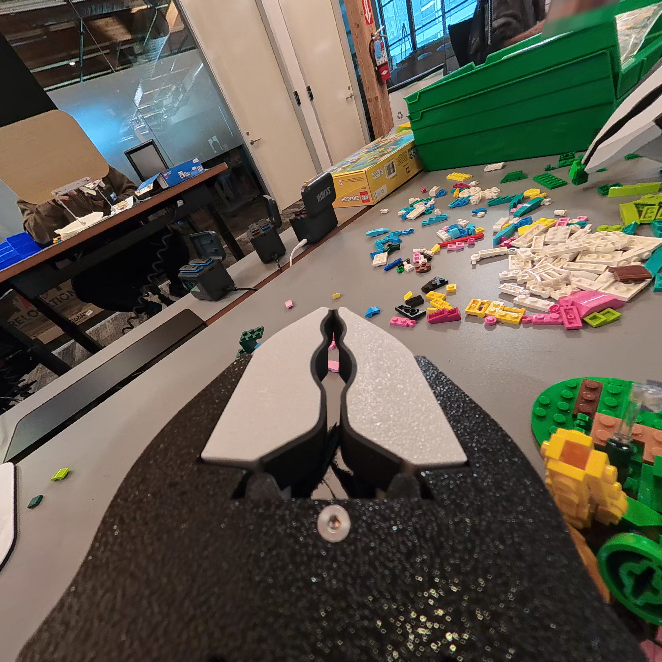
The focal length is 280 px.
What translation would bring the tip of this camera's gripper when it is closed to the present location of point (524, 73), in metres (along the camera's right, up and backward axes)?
(0.250, 0.323, -0.215)

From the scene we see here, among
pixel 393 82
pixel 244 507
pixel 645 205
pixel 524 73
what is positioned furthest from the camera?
pixel 393 82

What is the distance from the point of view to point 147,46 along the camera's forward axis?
277.4cm

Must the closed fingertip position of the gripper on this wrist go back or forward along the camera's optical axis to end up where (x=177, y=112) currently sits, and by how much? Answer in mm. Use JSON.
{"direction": "forward", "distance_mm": 2921}

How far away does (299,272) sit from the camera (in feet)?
1.338

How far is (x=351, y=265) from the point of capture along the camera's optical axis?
36.5cm

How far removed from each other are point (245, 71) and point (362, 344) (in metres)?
4.637

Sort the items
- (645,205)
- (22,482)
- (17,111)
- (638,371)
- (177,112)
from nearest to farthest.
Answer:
(638,371)
(645,205)
(22,482)
(17,111)
(177,112)

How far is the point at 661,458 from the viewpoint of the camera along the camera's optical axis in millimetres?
94

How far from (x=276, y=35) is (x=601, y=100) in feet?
15.160

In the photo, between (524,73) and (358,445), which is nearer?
(358,445)

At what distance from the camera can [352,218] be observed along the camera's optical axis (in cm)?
50.6

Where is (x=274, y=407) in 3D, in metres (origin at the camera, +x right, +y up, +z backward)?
(-0.016, -0.021, -0.077)

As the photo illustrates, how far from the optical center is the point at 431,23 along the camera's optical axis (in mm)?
3721

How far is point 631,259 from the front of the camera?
19.9 centimetres

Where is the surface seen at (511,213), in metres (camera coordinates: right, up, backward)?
(0.207, 0.134, -0.318)

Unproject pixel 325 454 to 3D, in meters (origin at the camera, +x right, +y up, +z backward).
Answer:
(-0.004, -0.078, -0.176)

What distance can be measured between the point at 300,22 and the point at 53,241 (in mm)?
4270

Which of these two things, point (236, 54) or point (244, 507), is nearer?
point (244, 507)

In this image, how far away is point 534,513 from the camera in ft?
0.179

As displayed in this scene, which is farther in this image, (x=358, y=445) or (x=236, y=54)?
(x=236, y=54)

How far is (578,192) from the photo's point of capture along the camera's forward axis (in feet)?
0.982

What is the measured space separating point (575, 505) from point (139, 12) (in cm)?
448.6

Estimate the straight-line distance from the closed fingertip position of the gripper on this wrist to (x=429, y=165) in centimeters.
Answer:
54.1

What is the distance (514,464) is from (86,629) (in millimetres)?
80

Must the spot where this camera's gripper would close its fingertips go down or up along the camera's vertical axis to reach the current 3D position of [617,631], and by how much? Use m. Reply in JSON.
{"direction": "down", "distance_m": 0.054}

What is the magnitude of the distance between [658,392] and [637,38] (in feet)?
1.796
